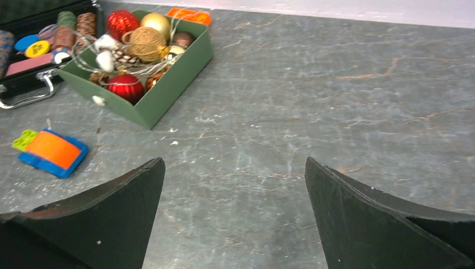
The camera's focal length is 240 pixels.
### If the camera pans right, does the green box at (144, 113) leave the frame earlier or later than whatever is at the centre right now? Format: JSON
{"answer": "earlier"}

### To turn away from the twine ball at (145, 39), should the wrist camera pan left or right? Format: JSON
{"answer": "right"}

